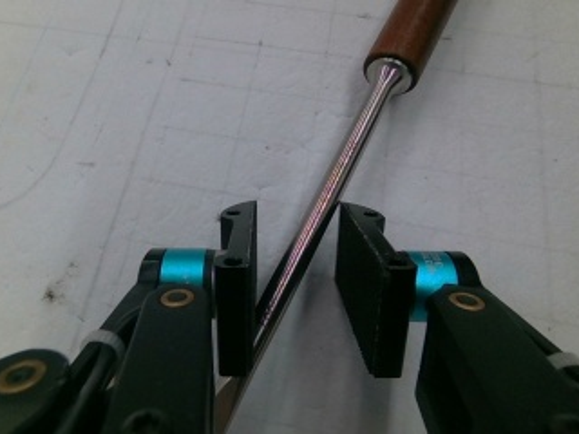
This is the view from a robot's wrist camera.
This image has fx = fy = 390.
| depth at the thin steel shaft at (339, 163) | 98 mm. |
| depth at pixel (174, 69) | 135 mm. |
